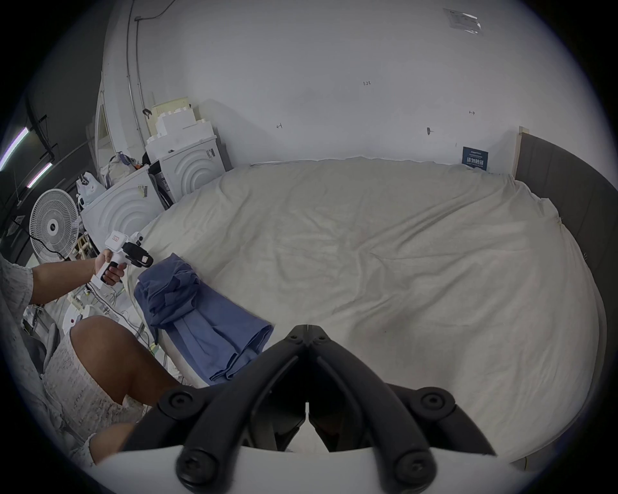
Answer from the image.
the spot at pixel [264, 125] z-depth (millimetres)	1147
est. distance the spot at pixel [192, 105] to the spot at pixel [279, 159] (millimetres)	1202
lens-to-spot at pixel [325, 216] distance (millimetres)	464
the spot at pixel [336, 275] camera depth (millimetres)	314
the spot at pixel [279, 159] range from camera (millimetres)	1295
